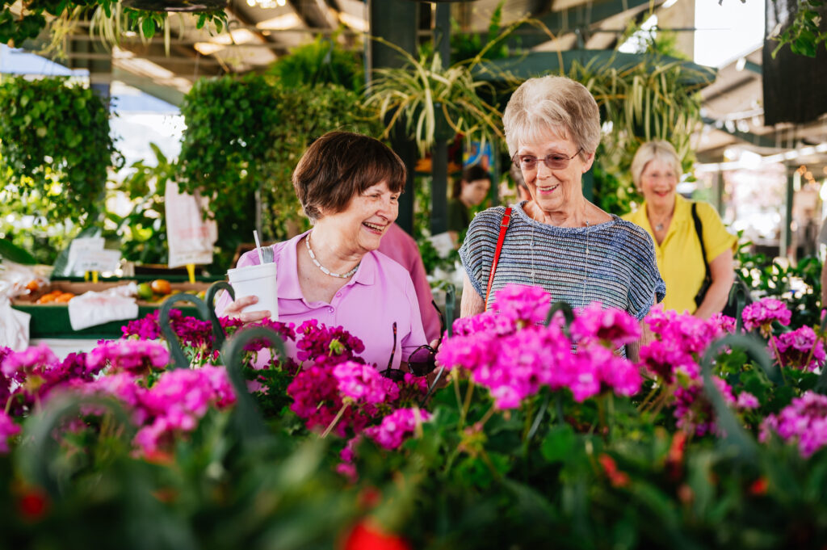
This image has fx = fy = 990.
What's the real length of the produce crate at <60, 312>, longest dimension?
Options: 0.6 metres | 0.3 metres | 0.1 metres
0.6 metres
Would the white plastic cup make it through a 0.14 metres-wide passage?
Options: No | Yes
Yes
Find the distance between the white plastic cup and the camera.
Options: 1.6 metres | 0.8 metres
1.6 metres
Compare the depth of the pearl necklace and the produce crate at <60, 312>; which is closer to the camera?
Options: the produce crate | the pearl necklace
the pearl necklace
